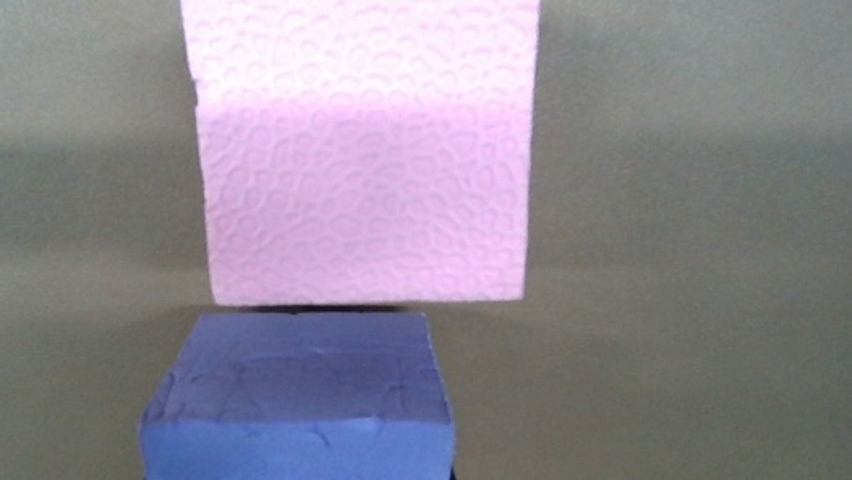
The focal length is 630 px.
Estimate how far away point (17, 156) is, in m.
0.18
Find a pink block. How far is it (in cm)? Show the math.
Pixel: (366, 88)
Opposite edges: (200, 137), (530, 128)
Span in the image = √((530 - 200)² + (137 - 128)²) = 330 px
Actual span ≈ 5.8 cm
Depth = focal length × actual span / span in the image = 630 × 5.8 / 330 = 11.1 cm
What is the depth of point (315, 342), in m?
0.15
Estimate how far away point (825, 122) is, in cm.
16.3
